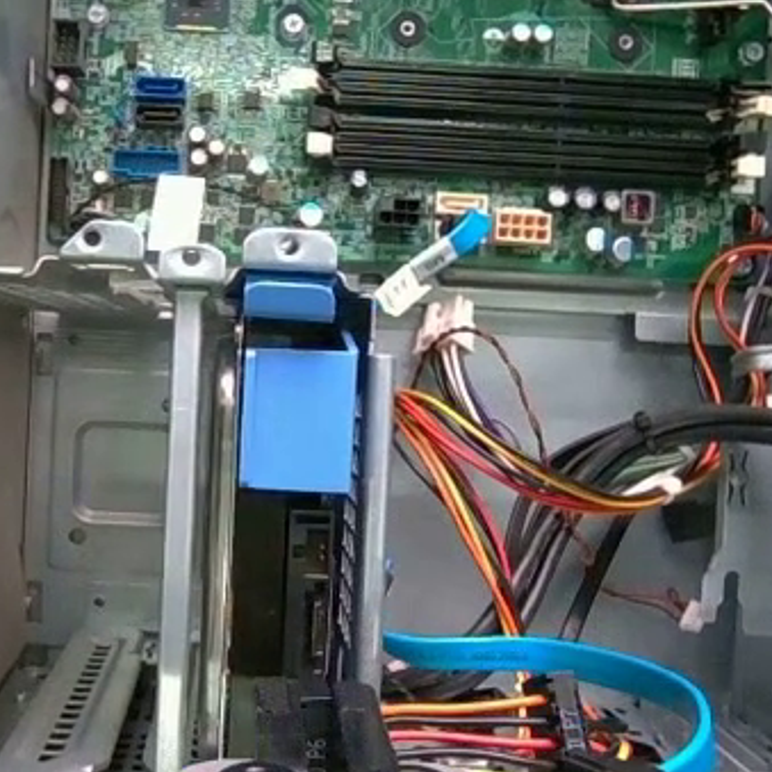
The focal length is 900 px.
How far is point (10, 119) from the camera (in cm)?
26.6
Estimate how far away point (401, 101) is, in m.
0.298
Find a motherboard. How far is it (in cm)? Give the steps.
Position in the image: (338, 17)
Edge pixels: (51, 46), (766, 46)
Span in pixels = 766 - 51 = 715 px
Physical span: about 24.1 cm
Depth = focal length * physical span / span in pixels = 900 * 24.1 / 715 = 30.3 cm
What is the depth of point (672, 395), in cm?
31.9
